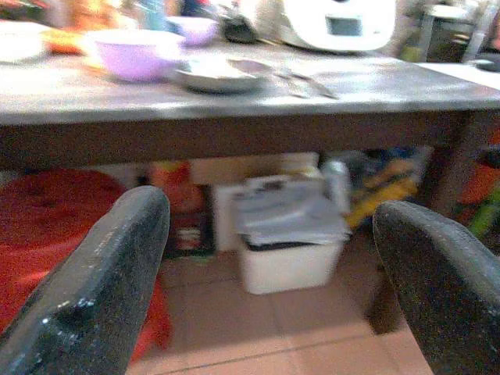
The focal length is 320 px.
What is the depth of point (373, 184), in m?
1.023
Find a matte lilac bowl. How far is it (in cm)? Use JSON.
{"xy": [148, 64], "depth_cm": 48.8}
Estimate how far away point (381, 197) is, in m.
1.007
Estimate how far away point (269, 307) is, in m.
1.004
